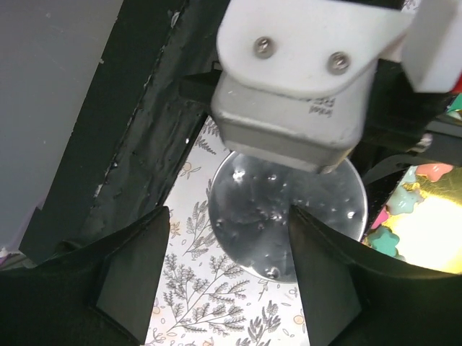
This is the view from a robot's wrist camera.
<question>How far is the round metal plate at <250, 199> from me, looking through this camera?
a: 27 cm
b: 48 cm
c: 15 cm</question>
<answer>c: 15 cm</answer>
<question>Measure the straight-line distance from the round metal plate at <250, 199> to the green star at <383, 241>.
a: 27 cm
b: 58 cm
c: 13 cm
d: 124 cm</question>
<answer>c: 13 cm</answer>
